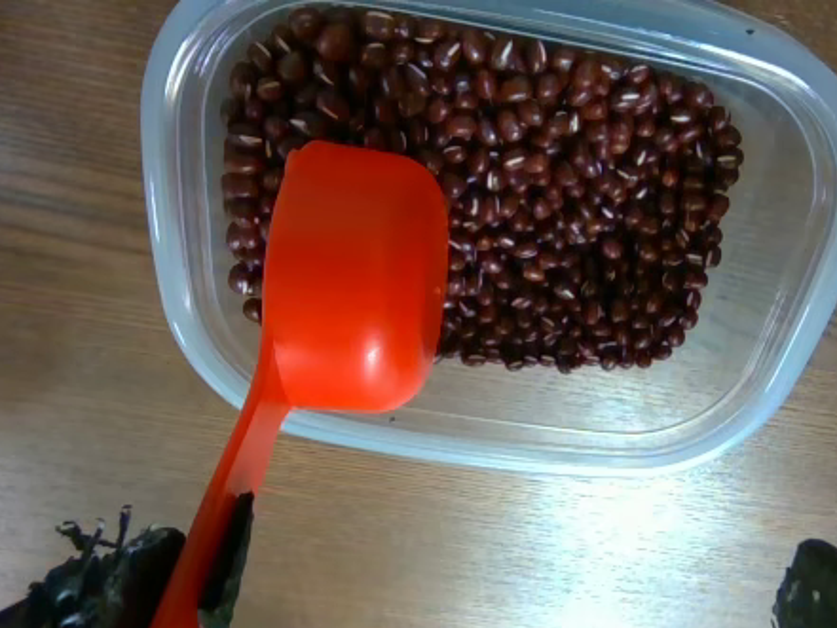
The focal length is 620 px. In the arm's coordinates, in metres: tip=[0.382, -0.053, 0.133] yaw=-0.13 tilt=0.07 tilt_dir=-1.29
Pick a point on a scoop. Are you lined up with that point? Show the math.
Scoop: at (355, 257)
Where the gripper would land: (489, 299)
Offset right in the picture ≈ -0.026 m
Offset up in the picture ≈ 0.033 m
Picture right, in the arm's axes = (cos(yaw), sin(yaw)) = (cos(-0.13), sin(-0.13)) = (0.992, -0.130)
Picture up, in the arm's axes = (-sin(yaw), cos(yaw)) = (0.130, 0.992)
Move = offset right * picture right + offset up * picture up = -0.026 * (0.992, -0.130) + 0.033 * (0.130, 0.992) = (-0.022, 0.036) m
Target = tip + move = (0.382, -0.053) + (-0.022, 0.036) = (0.360, -0.017) m
Distance to move = sqrt((-0.022)^2 + 0.036^2) = 0.042 m
Lined up (within 0.02 m)? 0.042 >= 0.02, so no
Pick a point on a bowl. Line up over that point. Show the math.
Bowl: at (650, 420)
Where the gripper would land: (489, 299)
Offset right in the picture ≈ 0.067 m
Offset up in the picture ≈ -0.074 m
Picture right, in the arm's axes = (cos(yaw), sin(yaw)) = (cos(-0.13), sin(-0.13)) = (0.992, -0.130)
Picture up, in the arm's axes = (-sin(yaw), cos(yaw)) = (0.130, 0.992)
Move = offset right * picture right + offset up * picture up = 0.067 * (0.992, -0.130) + (-0.074) * (0.130, 0.992) = (0.057, -0.082) m
Target = tip + move = (0.382, -0.053) + (0.057, -0.082) = (0.439, -0.135) m
Distance to move = sqrt(0.057^2 + (-0.082)^2) = 0.100 m
Lined up before the move (within 0.02 m)? 0.100 >= 0.02, so no
